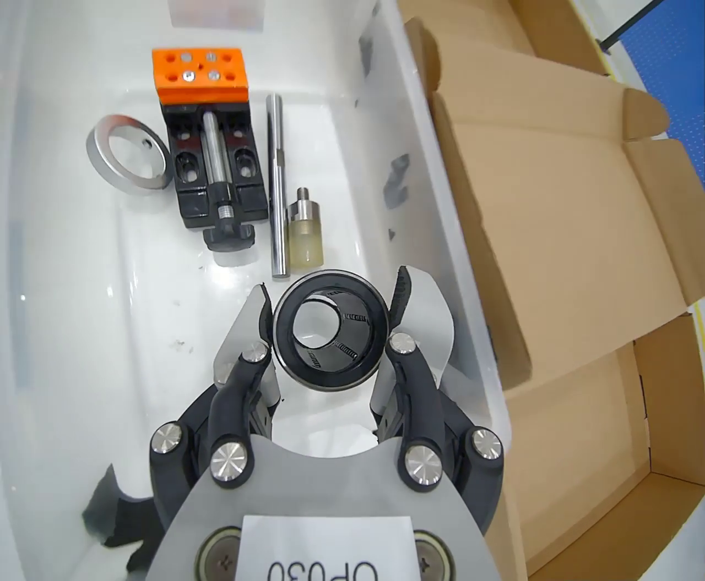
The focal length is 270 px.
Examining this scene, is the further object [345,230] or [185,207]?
[345,230]

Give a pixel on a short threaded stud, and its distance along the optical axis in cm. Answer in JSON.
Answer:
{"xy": [305, 231], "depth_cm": 19.6}

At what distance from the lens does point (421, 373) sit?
81mm

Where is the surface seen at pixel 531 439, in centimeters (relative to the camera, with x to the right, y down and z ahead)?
(18.7, 14.8, 23.7)

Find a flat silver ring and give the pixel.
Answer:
[129, 154]

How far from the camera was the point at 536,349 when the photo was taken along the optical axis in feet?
0.588

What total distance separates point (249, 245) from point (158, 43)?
167mm

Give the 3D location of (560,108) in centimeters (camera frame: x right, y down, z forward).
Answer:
(22.8, -17.6, 24.3)

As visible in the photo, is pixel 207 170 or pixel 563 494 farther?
pixel 563 494

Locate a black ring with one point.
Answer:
(330, 336)

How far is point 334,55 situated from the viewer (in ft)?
0.695

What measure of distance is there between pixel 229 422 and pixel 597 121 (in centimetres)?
43.2

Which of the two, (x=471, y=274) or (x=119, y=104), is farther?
(x=119, y=104)

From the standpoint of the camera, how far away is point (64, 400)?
16.1 cm

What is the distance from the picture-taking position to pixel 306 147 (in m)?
0.224

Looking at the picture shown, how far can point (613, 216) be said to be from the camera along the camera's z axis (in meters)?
0.240

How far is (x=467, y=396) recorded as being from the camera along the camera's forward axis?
0.133 m

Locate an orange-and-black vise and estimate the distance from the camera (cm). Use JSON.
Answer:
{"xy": [206, 148], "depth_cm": 18.0}

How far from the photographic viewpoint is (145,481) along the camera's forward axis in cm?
16.4

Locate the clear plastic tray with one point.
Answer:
(424, 209)

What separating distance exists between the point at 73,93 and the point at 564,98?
0.438 m

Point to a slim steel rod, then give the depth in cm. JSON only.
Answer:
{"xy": [277, 181], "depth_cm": 21.1}

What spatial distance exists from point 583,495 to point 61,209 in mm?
532
